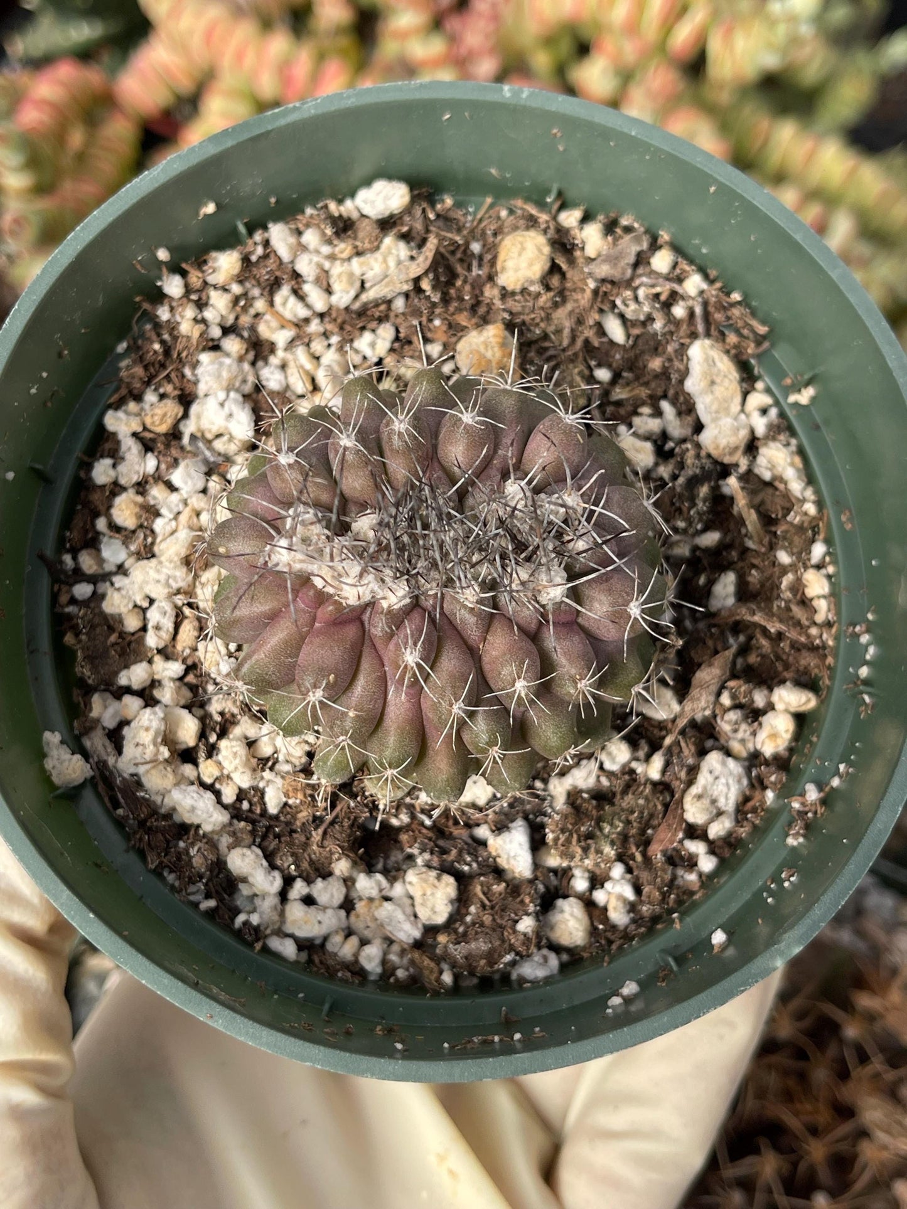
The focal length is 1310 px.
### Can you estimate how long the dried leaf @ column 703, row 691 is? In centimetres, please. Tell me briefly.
Probably 1.4cm.

